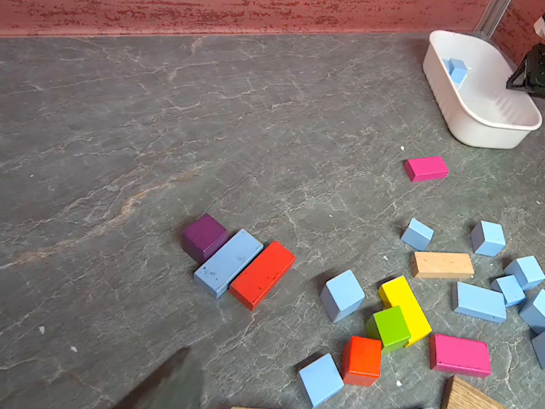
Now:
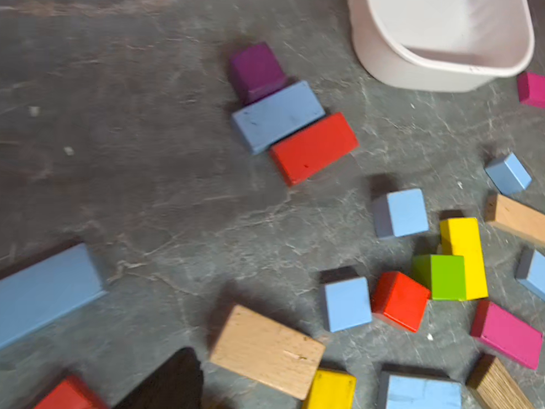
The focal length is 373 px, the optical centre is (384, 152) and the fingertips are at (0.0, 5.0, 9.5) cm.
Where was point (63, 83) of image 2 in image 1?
[61, 301]
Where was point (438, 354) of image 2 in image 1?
[410, 394]
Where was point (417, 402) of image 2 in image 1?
out of view
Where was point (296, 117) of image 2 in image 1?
[243, 257]
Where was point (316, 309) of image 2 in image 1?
[299, 396]
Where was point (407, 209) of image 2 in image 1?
[343, 287]
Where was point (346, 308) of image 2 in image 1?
[320, 383]
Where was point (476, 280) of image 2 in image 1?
[417, 320]
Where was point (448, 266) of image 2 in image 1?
[389, 317]
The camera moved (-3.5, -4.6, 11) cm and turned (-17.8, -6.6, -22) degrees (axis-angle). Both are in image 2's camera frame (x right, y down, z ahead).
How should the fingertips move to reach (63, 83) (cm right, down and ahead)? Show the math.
Match in image 1: (61, 301)
Lens distortion: small
Without the rotation = (61, 301) rotated by (17.8, 6.6, 22) degrees = (128, 66)
Shift in x = 128 - 63 = 65 px
Pixels from centre = 128 - 384 = -256 px
Depth = (focal length × move right - pixels from centre × move ahead) / shift = (373 × (-3.5) - (-256) × 11) / 65 = (-1305.5 - (-2816)) / 65 = 1510.5 / 65 = 23.2 cm
Right of the camera ≈ -20.0 cm
Down from the camera ≈ -4.1 cm
From the fingertips = (right, down, depth) - fingertips = (-20.0, -4.1, 23.2) - (0.0, 5.0, 9.5) = (-20.0, -9.1, 13.7) cm
Is that point where the fingertips would close? no
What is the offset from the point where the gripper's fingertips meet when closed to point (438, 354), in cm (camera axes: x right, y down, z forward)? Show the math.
Match in image 1: (410, 394)
Lens distortion: small
Without the rotation = (410, 394) rotated by (17.8, 6.6, 22) degrees = (386, 257)
Shift in y = 257 - 354 = -97 px
Pixels from centre = 257 - 152 = 105 px
Depth = (focal length × move down - pixels from centre × move ahead) / shift = (373 × (-4.6) - 105 × 11) / (-97) = (-1715.8 - 1155) / (-97) = -2870.8 / (-97) = 29.6 cm
Right of the camera ≈ 4.3 cm
Down from the camera ≈ 15.0 cm
From the fingertips = (right, down, depth) - fingertips = (4.3, 15.0, 29.6) - (0.0, 5.0, 9.5) = (4.3, 10.0, 20.1) cm
Is that point where the fingertips would close? no
